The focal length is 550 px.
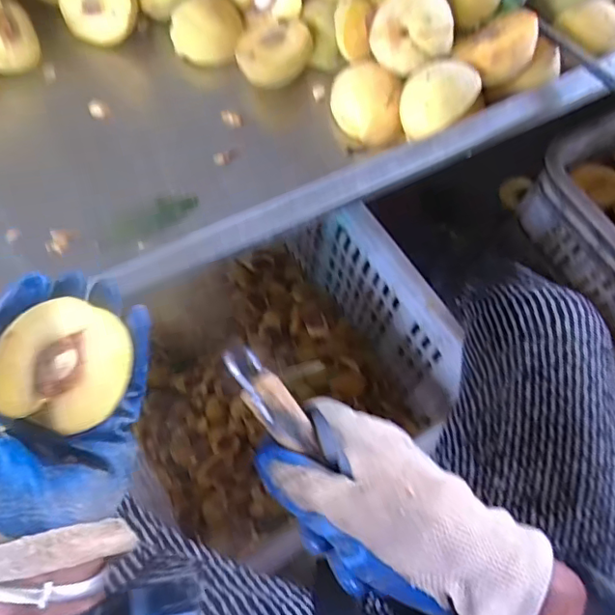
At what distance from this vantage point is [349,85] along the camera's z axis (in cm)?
44.7

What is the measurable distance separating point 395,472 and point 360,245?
362 mm

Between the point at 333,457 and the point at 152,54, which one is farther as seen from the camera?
the point at 152,54

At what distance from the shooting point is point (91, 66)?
19.60 inches

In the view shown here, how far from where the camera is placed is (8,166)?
0.443m

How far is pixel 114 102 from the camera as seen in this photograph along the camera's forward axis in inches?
18.58

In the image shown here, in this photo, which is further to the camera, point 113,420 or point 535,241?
point 535,241

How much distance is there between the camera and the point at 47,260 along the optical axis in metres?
0.403

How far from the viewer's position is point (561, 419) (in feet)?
1.284

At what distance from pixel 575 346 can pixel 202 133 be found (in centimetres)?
33.9

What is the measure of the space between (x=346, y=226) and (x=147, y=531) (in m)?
0.364

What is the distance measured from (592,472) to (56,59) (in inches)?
22.10

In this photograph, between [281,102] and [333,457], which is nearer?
[333,457]

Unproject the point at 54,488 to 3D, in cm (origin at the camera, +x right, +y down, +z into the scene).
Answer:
(-11.4, 8.1, 24.7)

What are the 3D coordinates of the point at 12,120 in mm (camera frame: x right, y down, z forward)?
(-254, -161, 462)

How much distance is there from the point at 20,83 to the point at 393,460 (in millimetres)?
452

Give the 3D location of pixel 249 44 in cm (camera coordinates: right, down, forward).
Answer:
(-4.9, -22.3, 45.9)

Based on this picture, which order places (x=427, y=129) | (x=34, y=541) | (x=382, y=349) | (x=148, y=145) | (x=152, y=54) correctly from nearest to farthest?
(x=34, y=541) < (x=427, y=129) < (x=148, y=145) < (x=152, y=54) < (x=382, y=349)

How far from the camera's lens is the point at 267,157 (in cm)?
44.9

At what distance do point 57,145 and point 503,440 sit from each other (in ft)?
1.390

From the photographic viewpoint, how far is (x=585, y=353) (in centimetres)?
40.3

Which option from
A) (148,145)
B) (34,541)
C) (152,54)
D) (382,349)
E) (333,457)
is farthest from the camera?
(382,349)

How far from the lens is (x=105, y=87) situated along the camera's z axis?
0.483 metres
